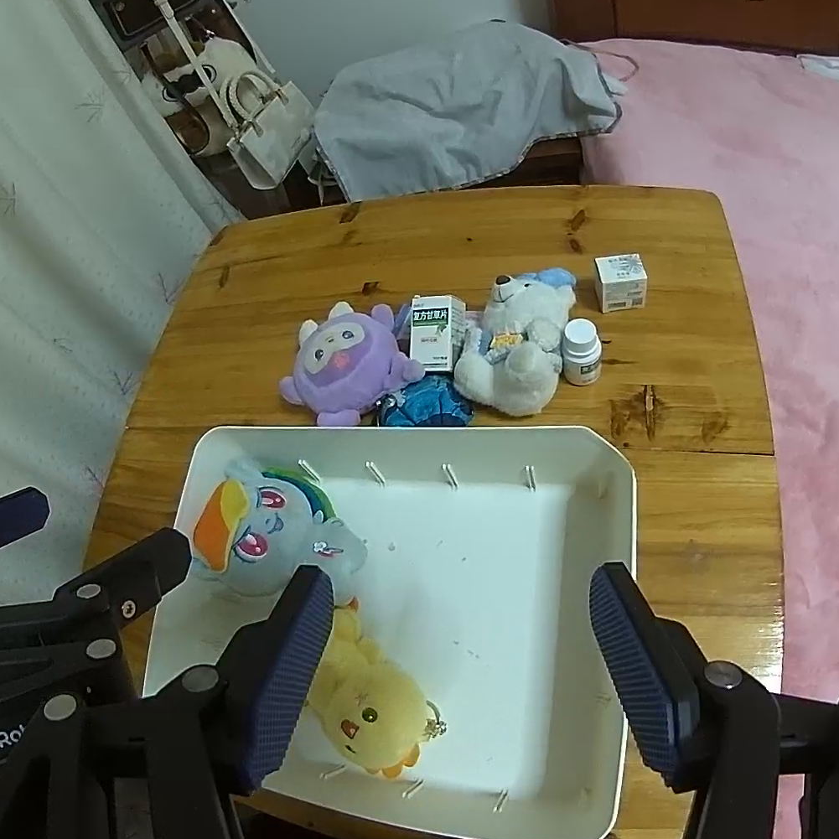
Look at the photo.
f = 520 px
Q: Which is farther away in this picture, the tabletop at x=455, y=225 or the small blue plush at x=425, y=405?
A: The tabletop is further away.
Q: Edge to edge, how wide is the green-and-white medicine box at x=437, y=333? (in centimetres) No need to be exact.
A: Looks like 4 centimetres.
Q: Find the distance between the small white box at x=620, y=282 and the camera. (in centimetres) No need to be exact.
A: Estimated at 40 centimetres.
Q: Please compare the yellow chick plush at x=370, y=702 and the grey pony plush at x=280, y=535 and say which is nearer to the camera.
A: It looks like the yellow chick plush is nearer.
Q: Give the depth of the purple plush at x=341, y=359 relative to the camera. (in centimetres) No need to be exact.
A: Approximately 39 centimetres.
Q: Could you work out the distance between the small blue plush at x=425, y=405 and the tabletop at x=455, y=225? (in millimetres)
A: Roughly 244 millimetres in a straight line.
